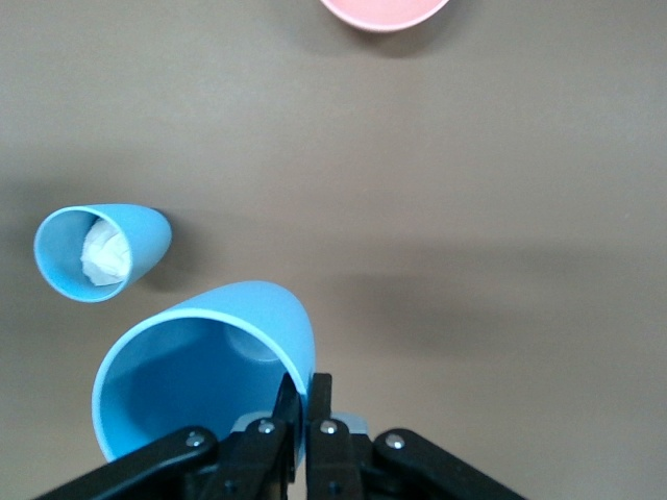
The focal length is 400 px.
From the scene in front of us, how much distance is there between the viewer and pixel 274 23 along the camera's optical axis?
37.1 cm

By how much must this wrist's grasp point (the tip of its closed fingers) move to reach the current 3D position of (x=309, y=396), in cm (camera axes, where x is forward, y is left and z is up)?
(-2.1, -0.1, 0.9)

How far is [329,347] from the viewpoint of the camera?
445 mm

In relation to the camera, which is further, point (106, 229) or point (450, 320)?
point (450, 320)

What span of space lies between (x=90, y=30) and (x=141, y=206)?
0.17 metres

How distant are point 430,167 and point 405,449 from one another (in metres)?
0.33

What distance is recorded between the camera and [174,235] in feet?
1.38

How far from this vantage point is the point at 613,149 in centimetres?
38.5

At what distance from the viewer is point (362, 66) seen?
0.38 m

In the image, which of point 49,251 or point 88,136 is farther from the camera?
point 88,136

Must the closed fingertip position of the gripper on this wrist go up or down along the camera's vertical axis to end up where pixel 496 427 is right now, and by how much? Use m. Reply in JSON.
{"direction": "down", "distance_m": 0.143}

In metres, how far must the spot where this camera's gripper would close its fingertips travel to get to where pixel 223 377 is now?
0.07

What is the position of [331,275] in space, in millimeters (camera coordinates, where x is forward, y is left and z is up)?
(425, 4, -25)

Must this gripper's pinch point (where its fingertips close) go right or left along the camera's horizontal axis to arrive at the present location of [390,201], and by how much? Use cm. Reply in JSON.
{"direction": "right", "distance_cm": 6.5}

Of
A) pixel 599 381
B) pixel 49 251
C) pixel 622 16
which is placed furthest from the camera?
pixel 599 381

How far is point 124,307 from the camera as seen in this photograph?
1.448 feet

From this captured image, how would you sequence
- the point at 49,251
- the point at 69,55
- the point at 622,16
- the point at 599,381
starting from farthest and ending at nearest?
the point at 599,381, the point at 69,55, the point at 622,16, the point at 49,251

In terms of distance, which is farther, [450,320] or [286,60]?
[450,320]

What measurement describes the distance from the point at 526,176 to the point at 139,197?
15.39 inches

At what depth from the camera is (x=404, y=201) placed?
15.94 inches

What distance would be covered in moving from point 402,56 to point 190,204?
25.3cm

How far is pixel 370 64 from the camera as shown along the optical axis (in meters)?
0.38

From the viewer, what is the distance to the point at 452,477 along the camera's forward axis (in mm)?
94

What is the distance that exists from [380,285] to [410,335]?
0.215ft

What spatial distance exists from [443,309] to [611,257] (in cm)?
17.8

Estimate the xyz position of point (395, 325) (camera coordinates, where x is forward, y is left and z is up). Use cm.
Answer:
(43.6, -6.4, -8.0)

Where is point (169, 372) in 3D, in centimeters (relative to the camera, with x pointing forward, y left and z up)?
(18.7, 7.8, -5.6)
